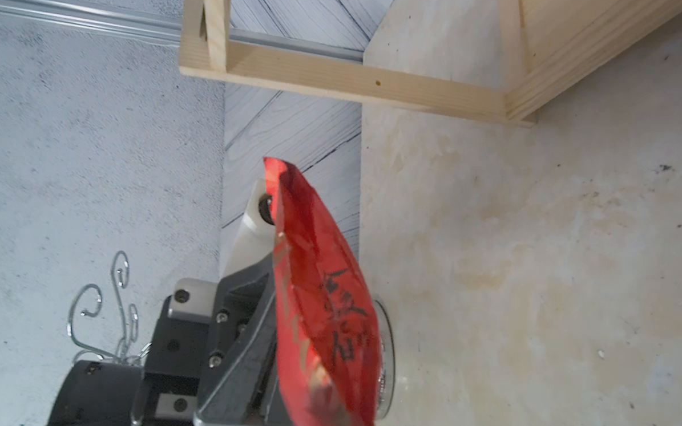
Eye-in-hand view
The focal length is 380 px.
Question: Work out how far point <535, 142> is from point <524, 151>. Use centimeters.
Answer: About 1.1 centimeters.

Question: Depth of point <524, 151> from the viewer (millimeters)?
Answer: About 271 millimeters.

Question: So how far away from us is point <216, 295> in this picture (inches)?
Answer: Maybe 7.0 inches.

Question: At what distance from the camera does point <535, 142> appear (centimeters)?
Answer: Around 26.1 centimeters.

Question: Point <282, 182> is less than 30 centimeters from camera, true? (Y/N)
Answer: Y

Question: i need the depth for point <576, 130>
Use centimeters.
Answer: 23.0 centimeters, roughly.

